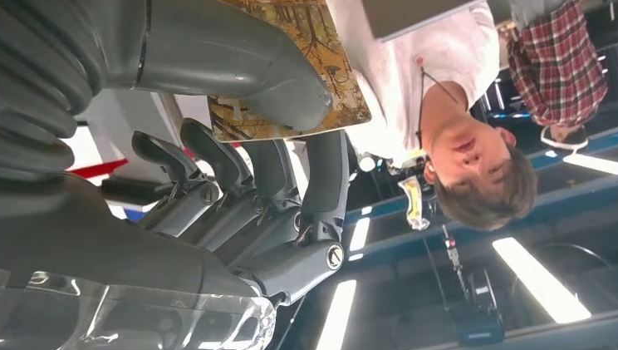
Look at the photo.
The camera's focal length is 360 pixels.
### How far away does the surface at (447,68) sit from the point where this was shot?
approx. 36.7 inches

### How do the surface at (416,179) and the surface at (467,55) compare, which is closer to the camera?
the surface at (467,55)

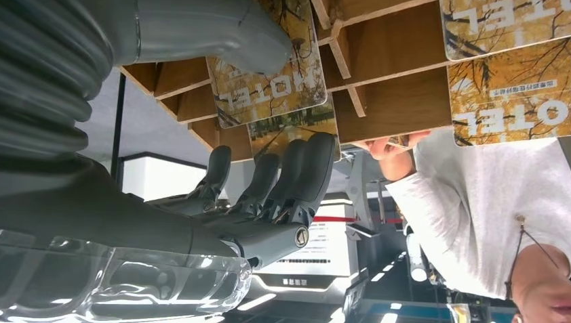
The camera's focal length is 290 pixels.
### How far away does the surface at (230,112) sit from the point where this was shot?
approx. 5.3 inches

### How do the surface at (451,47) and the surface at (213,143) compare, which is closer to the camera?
the surface at (451,47)

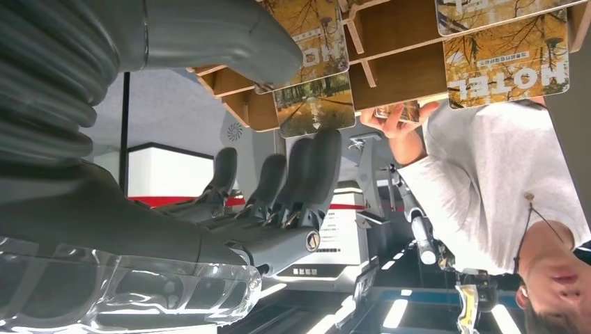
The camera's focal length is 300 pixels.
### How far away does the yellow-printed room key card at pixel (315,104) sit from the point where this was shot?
approx. 7.8 inches

